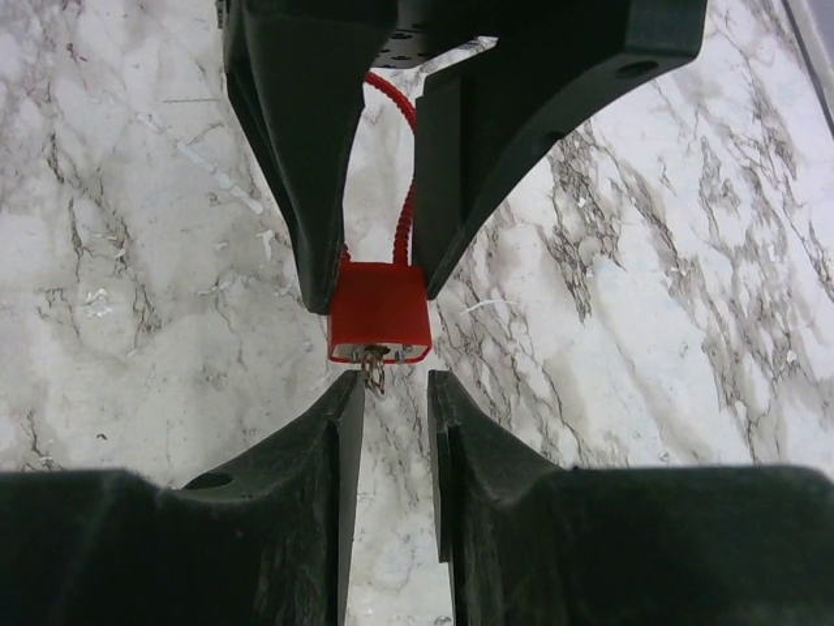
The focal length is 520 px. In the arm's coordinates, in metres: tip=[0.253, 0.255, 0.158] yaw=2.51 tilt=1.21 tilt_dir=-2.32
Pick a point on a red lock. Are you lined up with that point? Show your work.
Red lock: at (381, 303)
Going straight down, the gripper lands at: (380, 389)
Gap right in the picture ≈ -0.001 m
Gap up in the picture ≈ 0.027 m
Picture right, in the arm's axes = (cos(yaw), sin(yaw)) = (cos(2.51), sin(2.51)) = (-0.807, 0.590)
Picture up, in the arm's axes = (-sin(yaw), cos(yaw)) = (-0.590, -0.807)
Move = gap right · picture right + gap up · picture up = -0.001 · (-0.807, 0.590) + 0.027 · (-0.590, -0.807) = (-0.015, -0.022) m
New position = tip + move = (0.253, 0.255) + (-0.015, -0.022) = (0.238, 0.233) m
Distance to move = √((-0.015)² + (-0.022)²) = 0.027 m
Lined up (within 0.02 m)? 0.027 ≥ 0.02, so no
